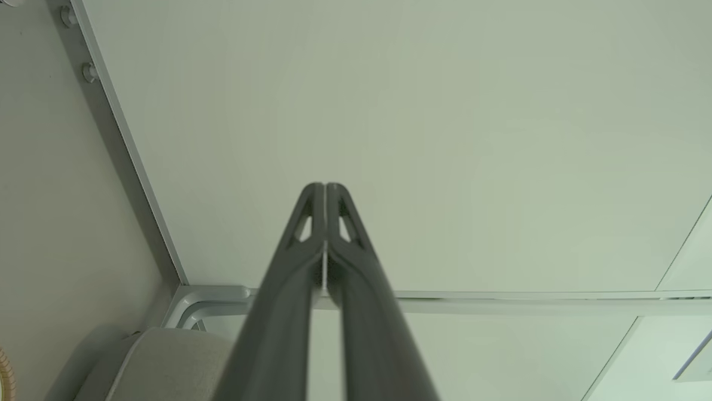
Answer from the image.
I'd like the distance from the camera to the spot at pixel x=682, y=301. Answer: 867 mm
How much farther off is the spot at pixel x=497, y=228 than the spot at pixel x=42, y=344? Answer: 229 mm
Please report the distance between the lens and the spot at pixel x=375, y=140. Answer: 672 mm
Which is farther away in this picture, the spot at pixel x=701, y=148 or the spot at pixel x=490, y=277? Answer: the spot at pixel x=490, y=277
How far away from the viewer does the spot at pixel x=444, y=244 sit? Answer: 809 mm
